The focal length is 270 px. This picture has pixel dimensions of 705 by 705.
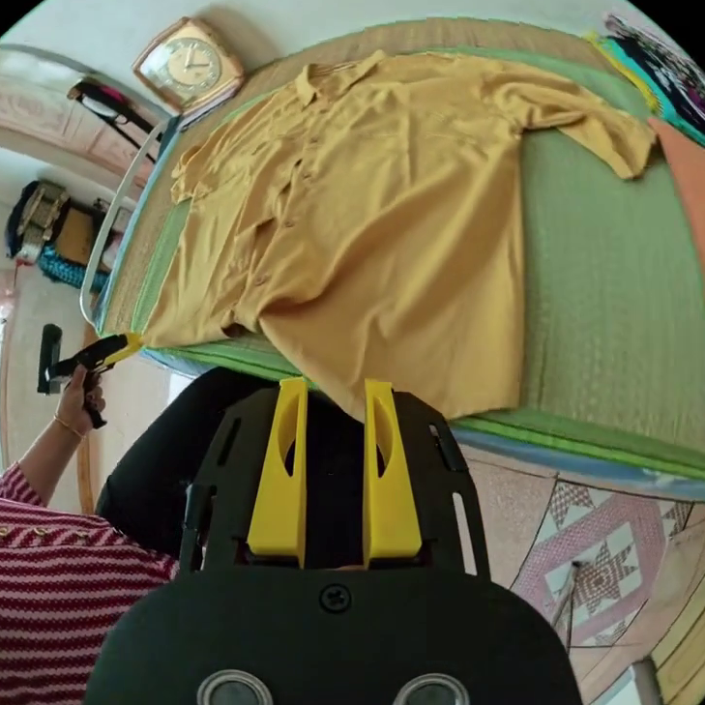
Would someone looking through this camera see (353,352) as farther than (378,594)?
Yes

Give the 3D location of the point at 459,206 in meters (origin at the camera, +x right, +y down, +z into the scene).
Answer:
(0.120, -0.164, 0.269)

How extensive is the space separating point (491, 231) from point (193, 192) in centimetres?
62.4

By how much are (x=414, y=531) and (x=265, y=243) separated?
15.01 inches

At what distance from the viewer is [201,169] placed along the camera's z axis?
537 mm

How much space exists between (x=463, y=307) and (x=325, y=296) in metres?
0.138

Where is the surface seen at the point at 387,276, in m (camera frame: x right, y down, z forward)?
(0.036, -0.079, 0.272)

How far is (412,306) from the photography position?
25.3 centimetres

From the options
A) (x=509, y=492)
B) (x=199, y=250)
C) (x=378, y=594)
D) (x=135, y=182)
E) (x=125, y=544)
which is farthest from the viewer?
(x=135, y=182)

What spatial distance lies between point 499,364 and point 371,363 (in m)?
0.113

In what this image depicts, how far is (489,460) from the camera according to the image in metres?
0.668

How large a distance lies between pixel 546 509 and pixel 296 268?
843 millimetres

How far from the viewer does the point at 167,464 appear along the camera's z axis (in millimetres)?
252

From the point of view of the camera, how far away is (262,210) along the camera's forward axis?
39.3 cm

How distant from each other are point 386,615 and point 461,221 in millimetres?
312

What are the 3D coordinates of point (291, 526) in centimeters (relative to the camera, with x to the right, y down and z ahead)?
(-1.5, 4.3, 5.7)

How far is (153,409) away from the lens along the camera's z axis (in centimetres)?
153.1

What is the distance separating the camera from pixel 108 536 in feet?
0.572

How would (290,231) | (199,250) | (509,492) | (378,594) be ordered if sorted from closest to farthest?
(378,594) < (290,231) < (199,250) < (509,492)

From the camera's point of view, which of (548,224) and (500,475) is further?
(500,475)

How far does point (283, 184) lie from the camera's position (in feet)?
1.282

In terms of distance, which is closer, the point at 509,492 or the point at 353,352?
the point at 353,352

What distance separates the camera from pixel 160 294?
0.469 metres
